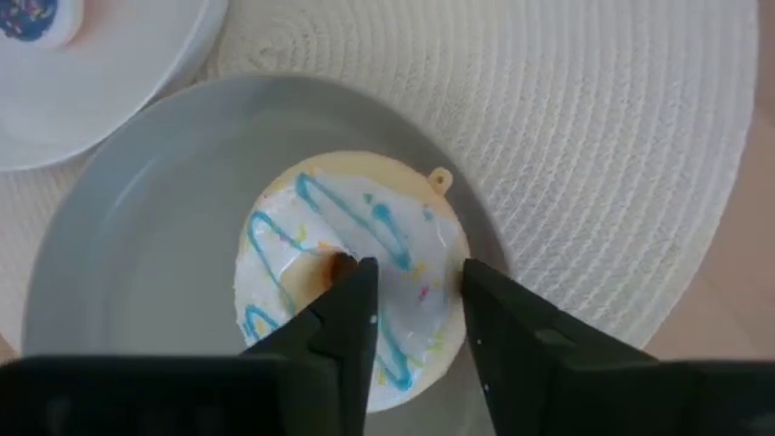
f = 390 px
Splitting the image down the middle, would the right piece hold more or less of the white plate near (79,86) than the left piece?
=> less
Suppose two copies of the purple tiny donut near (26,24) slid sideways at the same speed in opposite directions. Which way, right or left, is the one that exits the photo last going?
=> right
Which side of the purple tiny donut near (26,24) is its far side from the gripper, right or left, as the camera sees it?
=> left
